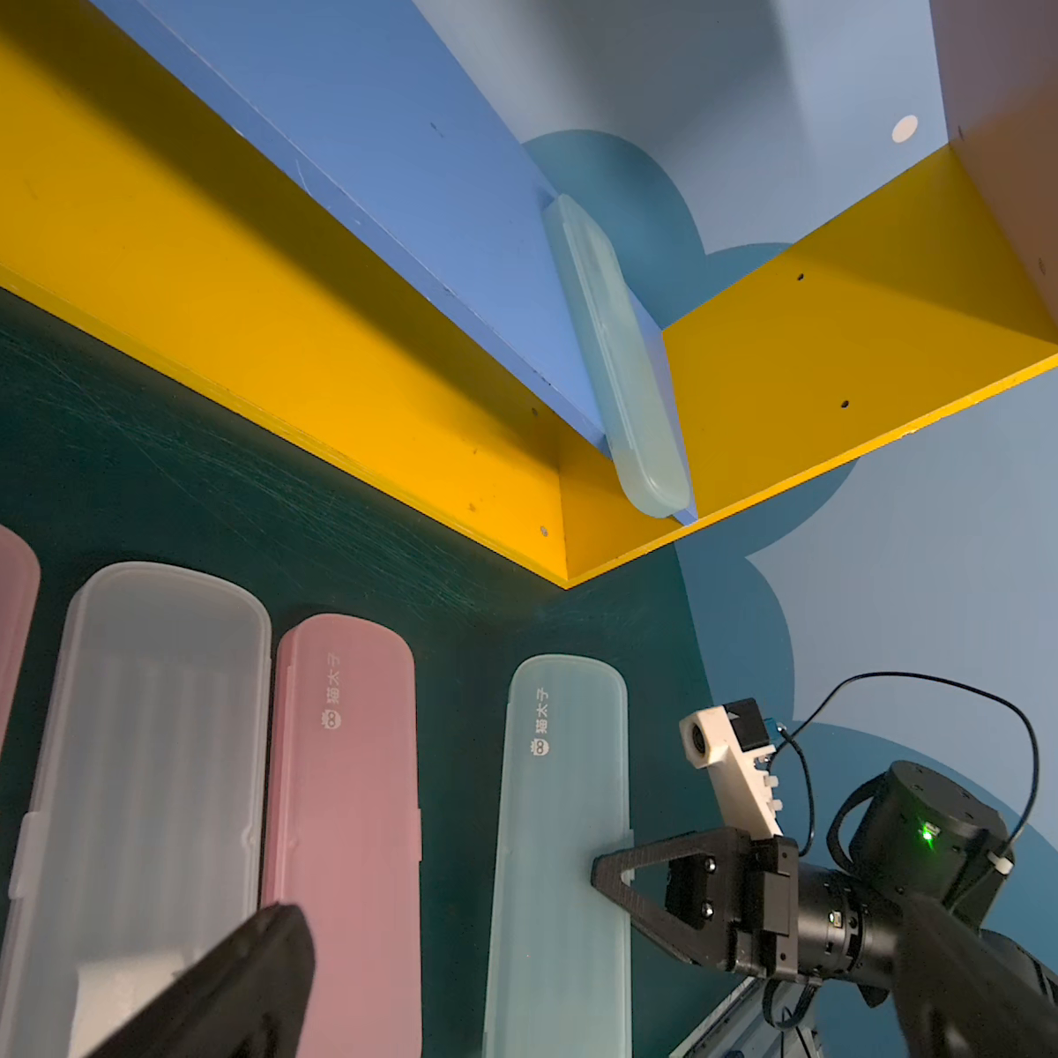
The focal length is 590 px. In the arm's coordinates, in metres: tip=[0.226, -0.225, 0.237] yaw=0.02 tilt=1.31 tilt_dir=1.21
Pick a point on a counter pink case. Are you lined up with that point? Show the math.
Counter pink case: pixel (342, 846)
Spot straight below the gripper: (70, 984)
Gap right in the image: about 0.086 m
Gap up in the image: about 0.057 m
Image right, in the arm's axes = (cos(yaw), sin(yaw)) = (cos(0.02), sin(0.02)) = (1.000, 0.020)
Image up, in the arm's axes = (-sin(yaw), cos(yaw)) = (-0.020, 1.000)
Move = gap right * image right + gap up * image up = 0.086 * (1.000, 0.020) + 0.057 * (-0.020, 1.000) = (0.085, 0.059) m
New position = tip + move = (0.226, -0.225) + (0.085, 0.059) = (0.311, -0.166) m
Distance to move = sqrt(0.085^2 + 0.059^2) = 0.103 m
Lined up (within 0.02 m)? 0.103 >= 0.02, so no
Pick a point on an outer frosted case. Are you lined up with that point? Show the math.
Outer frosted case: pixel (136, 846)
Spot straight below the gripper: (70, 984)
Gap right in the image: about 0.002 m
Gap up in the image: about 0.041 m
Image right, in the arm's axes = (cos(yaw), sin(yaw)) = (cos(0.02), sin(0.02)) = (1.000, 0.020)
Image up, in the arm's axes = (-sin(yaw), cos(yaw)) = (-0.020, 1.000)
Move = gap right * image right + gap up * image up = 0.002 * (1.000, 0.020) + 0.041 * (-0.020, 1.000) = (0.001, 0.041) m
New position = tip + move = (0.226, -0.225) + (0.001, 0.041) = (0.227, -0.184) m
Distance to move = sqrt(0.001^2 + 0.041^2) = 0.041 m
Lined up (within 0.02 m)? 0.041 >= 0.02, so no
